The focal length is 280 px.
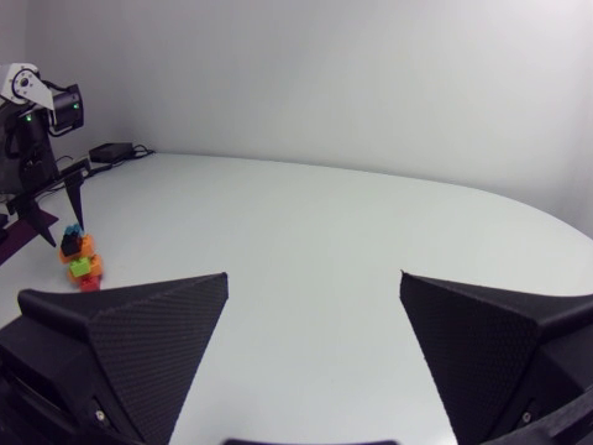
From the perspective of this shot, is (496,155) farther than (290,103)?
No

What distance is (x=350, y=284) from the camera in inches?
15.10

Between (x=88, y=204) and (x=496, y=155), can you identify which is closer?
(x=496, y=155)

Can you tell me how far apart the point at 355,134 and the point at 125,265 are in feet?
2.087

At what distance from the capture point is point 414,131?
26.06 inches

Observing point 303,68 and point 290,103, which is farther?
point 290,103

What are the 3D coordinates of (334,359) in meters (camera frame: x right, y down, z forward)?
(0.039, 0.151, 0.282)

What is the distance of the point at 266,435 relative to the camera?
0.677 feet

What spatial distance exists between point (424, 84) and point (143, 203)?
763mm

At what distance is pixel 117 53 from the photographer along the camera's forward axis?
0.866 metres

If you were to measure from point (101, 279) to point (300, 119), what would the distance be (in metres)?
0.641

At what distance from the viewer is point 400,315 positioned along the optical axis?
326mm

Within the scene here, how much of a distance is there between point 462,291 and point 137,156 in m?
1.188

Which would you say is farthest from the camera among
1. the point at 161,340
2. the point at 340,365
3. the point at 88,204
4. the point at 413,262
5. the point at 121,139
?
the point at 121,139

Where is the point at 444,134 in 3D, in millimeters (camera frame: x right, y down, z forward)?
(381, -228, 633)

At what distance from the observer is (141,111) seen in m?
0.973

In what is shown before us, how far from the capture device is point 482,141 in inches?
23.53

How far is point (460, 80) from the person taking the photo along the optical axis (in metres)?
0.545

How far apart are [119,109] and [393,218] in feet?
3.987

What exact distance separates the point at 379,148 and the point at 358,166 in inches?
3.19

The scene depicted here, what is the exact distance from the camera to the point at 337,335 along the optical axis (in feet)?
1.016

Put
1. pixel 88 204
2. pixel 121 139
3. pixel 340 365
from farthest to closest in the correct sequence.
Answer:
pixel 121 139 > pixel 88 204 > pixel 340 365

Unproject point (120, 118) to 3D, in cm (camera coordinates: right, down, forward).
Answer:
(-81.4, -45.9, 103.8)
